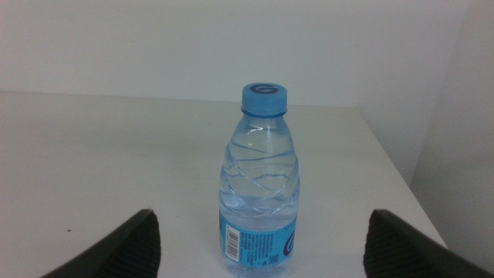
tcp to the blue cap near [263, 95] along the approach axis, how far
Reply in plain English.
Only counting the approach direction, the blue cap near [263, 95] is forward of the fingertip plane by 0.126 meters.

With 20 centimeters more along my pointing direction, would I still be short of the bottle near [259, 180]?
no

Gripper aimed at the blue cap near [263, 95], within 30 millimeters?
yes

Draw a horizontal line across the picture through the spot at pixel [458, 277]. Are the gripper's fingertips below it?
No.

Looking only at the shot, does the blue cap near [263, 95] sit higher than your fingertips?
Yes.

